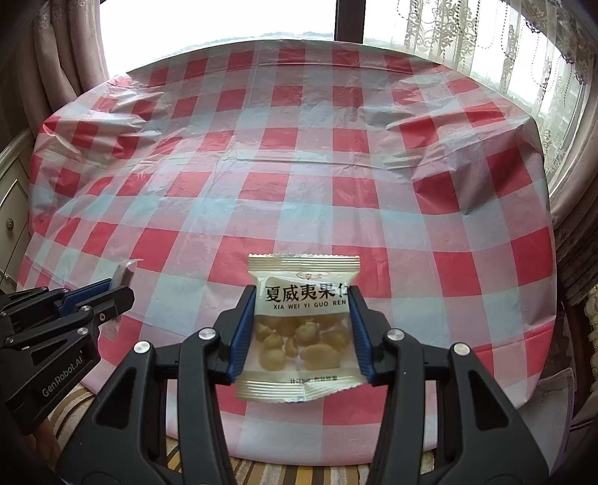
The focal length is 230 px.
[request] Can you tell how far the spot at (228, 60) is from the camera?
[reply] 0.386 m or so.
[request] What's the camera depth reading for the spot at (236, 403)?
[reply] Its depth is about 0.131 m.
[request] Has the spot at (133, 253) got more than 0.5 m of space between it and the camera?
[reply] no
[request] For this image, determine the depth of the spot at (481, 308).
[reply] The depth is 0.175 m.
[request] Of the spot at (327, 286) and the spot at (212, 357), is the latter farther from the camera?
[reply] no
